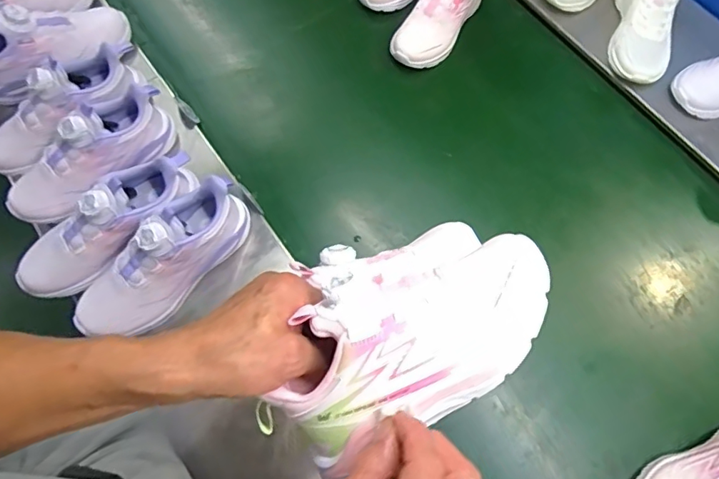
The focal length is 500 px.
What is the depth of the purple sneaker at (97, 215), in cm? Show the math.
Opposite edges: (27, 293), (182, 152)
Physical size parallel to the image plane ~ 24.8 cm
Size in the image = sqrt((182 - 27)**2 + (293 - 152)**2) = 210 px
Depth = focal length * physical size / size in the image = 500 * 24.8 / 210 = 59.0 cm
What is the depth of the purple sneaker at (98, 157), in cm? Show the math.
Opposite edges: (5, 205), (161, 109)
Physical size parallel to the image plane ~ 22.7 cm
Size in the image = sqrt((161 - 5)**2 + (205 - 109)**2) = 183 px
Depth = focal length * physical size / size in the image = 500 * 22.7 / 183 = 62.0 cm
